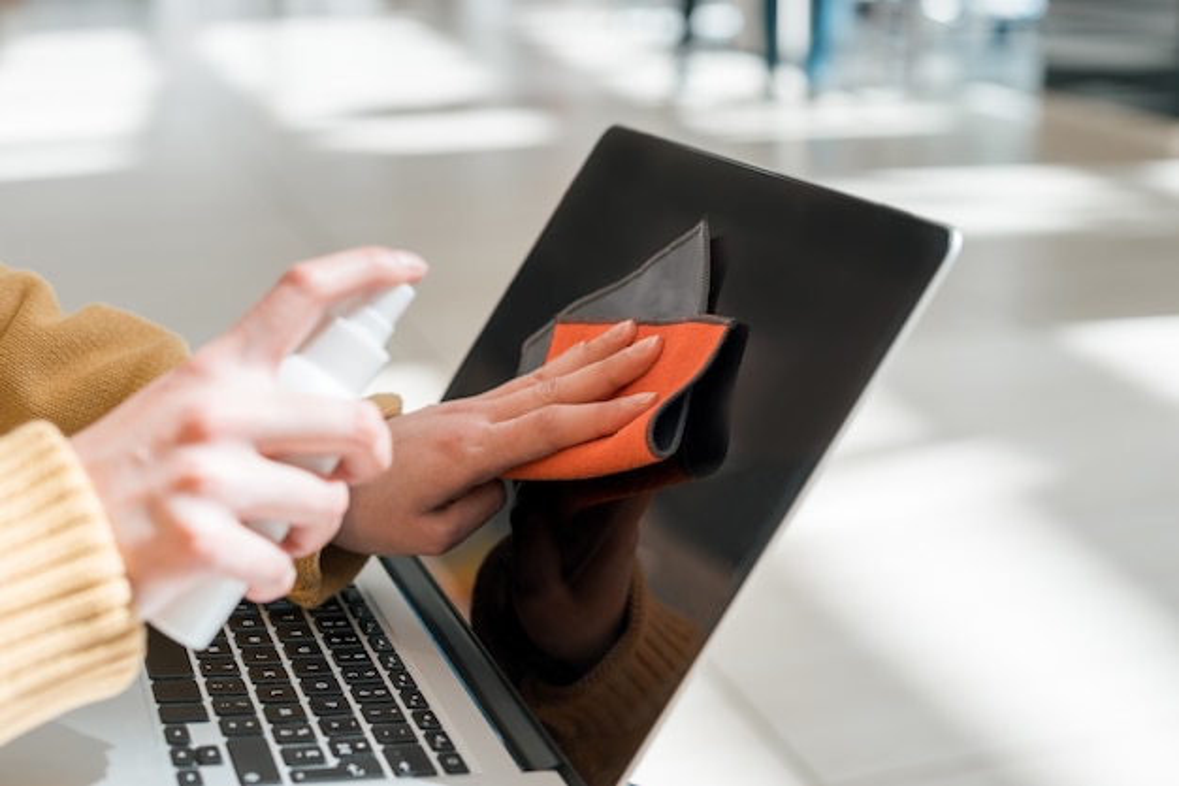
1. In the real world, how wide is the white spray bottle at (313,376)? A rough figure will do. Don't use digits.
three centimetres
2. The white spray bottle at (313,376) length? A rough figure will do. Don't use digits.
fourteen centimetres
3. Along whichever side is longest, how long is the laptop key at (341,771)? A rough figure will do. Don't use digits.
three centimetres
